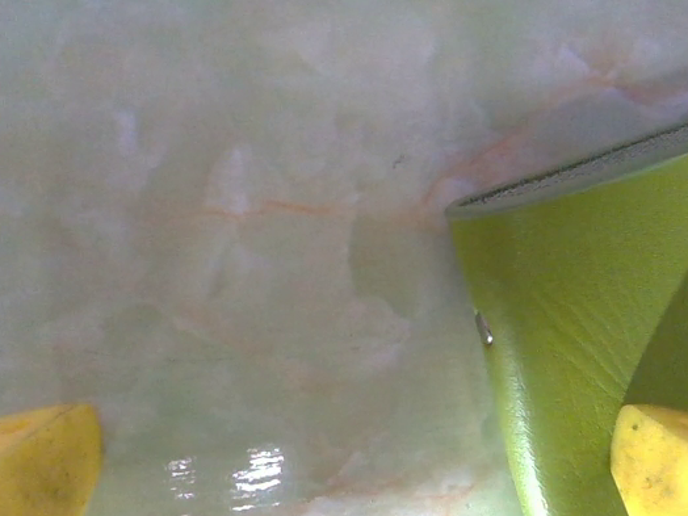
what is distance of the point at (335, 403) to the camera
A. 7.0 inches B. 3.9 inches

B. 3.9 inches

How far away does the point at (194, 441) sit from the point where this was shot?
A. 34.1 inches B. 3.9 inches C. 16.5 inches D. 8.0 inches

B. 3.9 inches

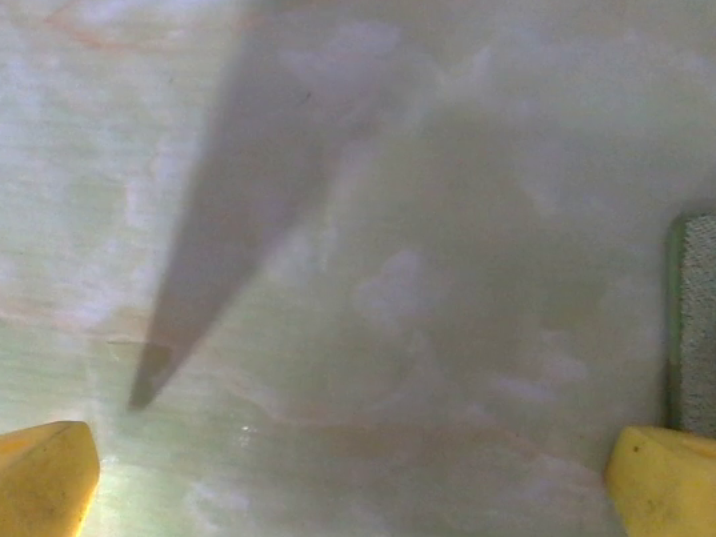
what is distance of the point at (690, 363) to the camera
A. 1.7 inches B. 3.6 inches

B. 3.6 inches

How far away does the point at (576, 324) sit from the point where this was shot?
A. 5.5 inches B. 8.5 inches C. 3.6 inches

C. 3.6 inches

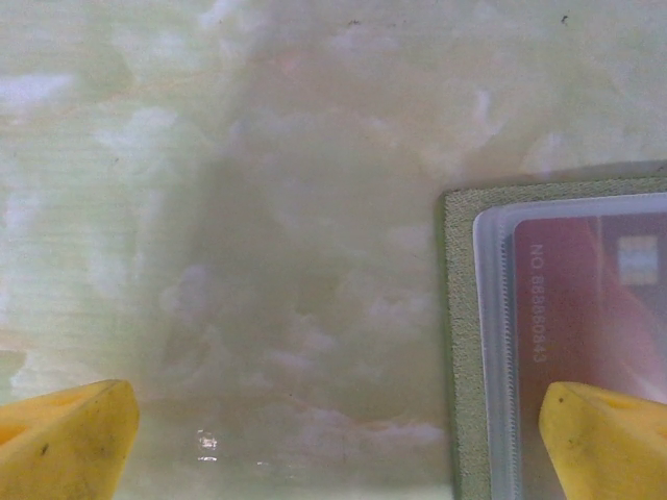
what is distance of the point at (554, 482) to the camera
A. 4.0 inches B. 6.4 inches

A. 4.0 inches

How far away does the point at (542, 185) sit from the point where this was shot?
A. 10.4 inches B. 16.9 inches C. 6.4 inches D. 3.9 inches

D. 3.9 inches

